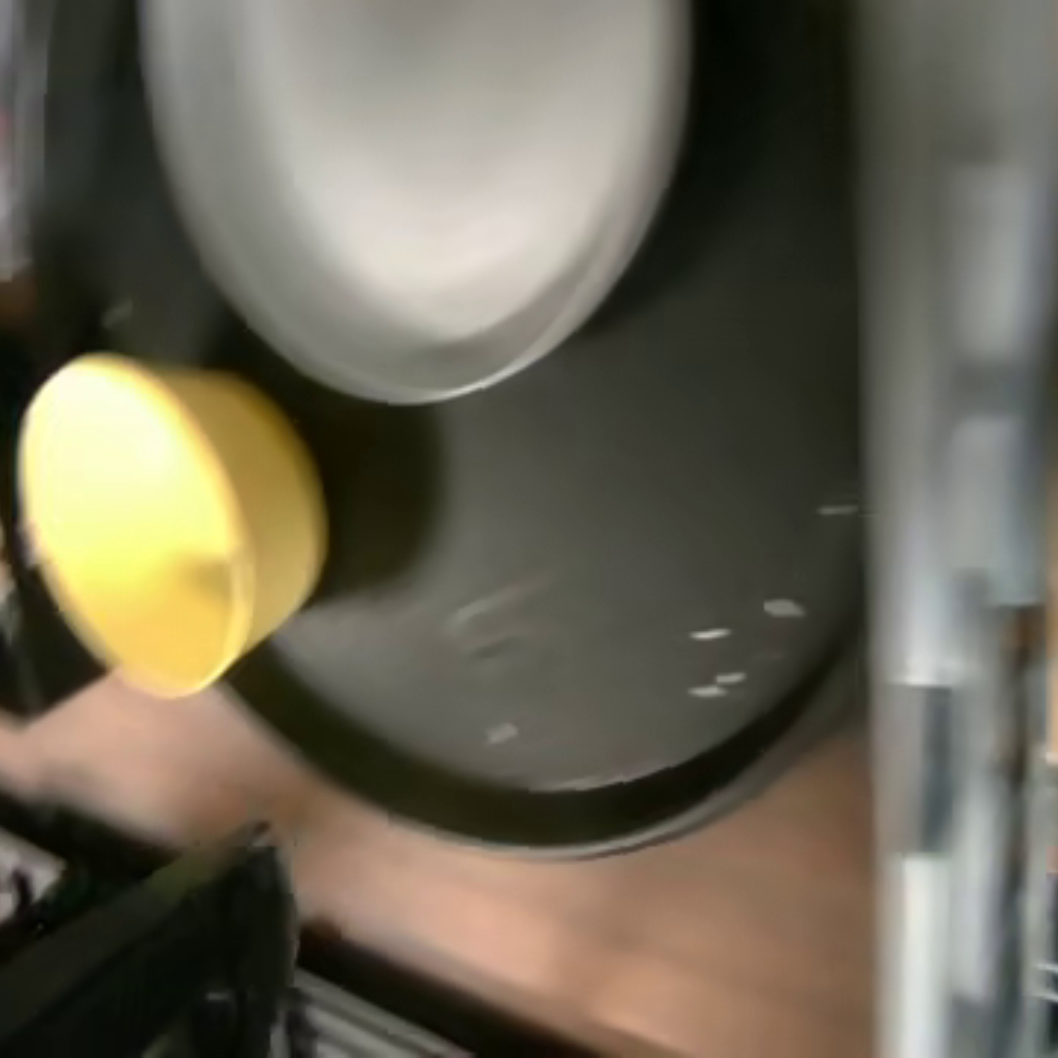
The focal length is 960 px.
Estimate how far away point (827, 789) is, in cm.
28.3
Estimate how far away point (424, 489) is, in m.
0.325
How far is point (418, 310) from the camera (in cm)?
30.4
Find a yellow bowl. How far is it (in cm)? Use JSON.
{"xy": [171, 489], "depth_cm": 36.9}
